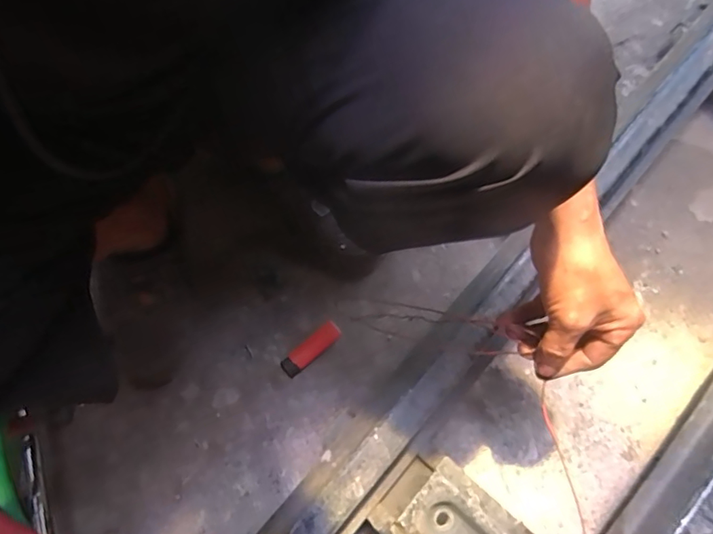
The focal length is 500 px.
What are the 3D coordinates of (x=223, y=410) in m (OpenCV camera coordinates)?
(-0.158, 0.170, 0.582)

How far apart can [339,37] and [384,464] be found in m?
0.367

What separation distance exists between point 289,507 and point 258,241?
1.002 ft

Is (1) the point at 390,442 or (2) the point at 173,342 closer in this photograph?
(1) the point at 390,442

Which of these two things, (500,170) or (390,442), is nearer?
(500,170)

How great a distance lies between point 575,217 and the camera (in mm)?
362

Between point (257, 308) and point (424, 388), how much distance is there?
0.772 ft

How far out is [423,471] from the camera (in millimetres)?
494

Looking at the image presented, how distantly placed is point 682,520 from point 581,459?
120 millimetres

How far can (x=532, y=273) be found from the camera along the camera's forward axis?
521 mm

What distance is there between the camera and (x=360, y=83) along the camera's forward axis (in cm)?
27.3

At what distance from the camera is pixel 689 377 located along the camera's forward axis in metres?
0.575

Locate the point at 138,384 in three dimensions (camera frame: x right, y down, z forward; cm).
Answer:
(-25.9, 13.9, 58.1)

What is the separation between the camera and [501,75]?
237 mm

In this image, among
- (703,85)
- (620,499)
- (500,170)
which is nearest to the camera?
(500,170)

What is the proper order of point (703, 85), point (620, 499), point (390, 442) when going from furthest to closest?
1. point (703, 85)
2. point (620, 499)
3. point (390, 442)

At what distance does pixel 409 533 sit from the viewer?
0.448 m

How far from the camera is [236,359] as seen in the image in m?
0.600

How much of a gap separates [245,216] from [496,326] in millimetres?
324

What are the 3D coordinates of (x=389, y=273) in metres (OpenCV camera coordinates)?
(0.040, 0.008, 0.623)

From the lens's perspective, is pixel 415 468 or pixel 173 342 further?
pixel 173 342

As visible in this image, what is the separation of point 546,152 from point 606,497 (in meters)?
0.461

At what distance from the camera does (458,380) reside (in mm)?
502
